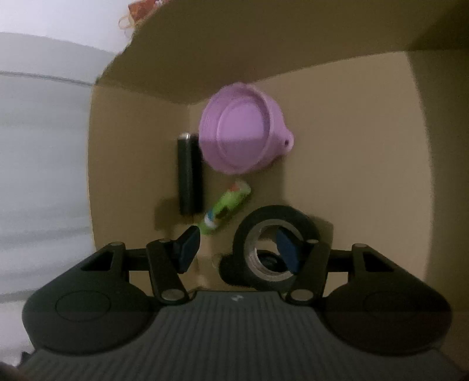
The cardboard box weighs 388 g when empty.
[request] What's the distance between the black cylinder at 189,176 and the pink collapsible funnel at 243,135 (centimetres)? Tell me briefly.
[reply] I'd say 6.4 centimeters.
[request] Along whichever side is longest, how long is the black cylinder at 189,176 (centimetres)? Tell me briefly.
[reply] I'd put the black cylinder at 189,176 at 8.0 centimeters.
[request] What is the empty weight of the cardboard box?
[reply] 388 g
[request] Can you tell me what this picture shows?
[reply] A dark gripper reaches over an open cardboard box holding a pink round item, a small green item, a black ring-shaped roll and other dark objects.
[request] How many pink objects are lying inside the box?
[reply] Just one
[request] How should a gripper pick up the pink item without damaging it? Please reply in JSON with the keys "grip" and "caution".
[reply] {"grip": "close gently on opposite sides of the rim", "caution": "avoid squeezing hard, as it may bend or deform"}
[request] How much jaw opening does the black cylinder at 189,176 require (centimetres)? Tell me briefly.
[reply] That'd be about 2.5 centimeters.
